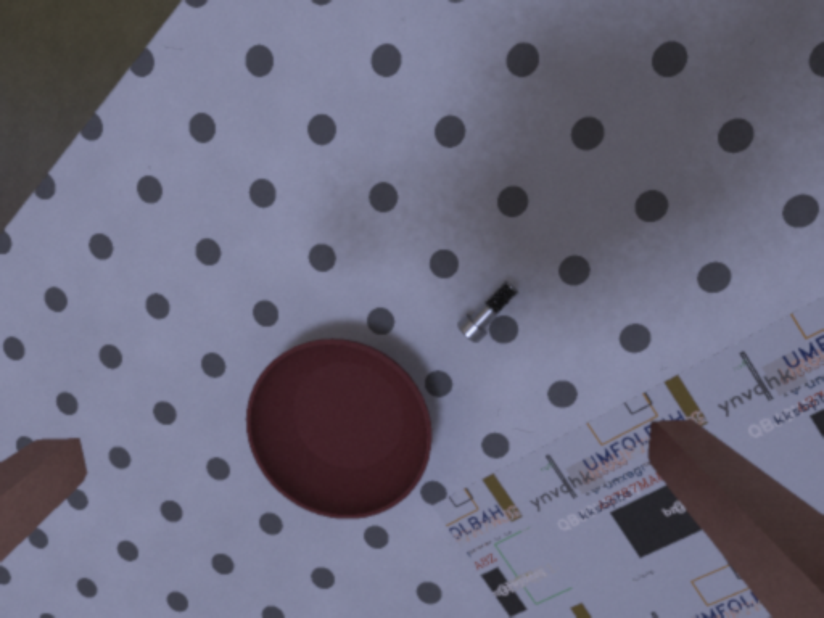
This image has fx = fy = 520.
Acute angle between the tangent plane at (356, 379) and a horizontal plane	0 deg
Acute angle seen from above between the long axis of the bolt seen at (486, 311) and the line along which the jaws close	47 deg
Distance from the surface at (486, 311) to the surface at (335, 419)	8.8 cm
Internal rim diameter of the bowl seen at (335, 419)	7.9 cm
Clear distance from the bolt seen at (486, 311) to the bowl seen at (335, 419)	2.8 cm
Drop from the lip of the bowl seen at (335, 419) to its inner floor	1.8 cm
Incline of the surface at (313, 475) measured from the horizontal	42 deg
